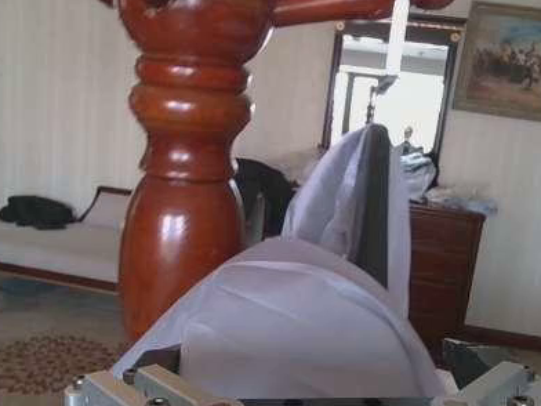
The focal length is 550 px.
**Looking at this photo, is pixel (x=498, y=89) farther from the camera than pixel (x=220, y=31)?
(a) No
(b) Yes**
b

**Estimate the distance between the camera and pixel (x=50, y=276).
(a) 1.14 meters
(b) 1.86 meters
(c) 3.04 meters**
c

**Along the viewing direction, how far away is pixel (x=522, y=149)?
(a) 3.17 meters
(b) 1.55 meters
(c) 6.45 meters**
a

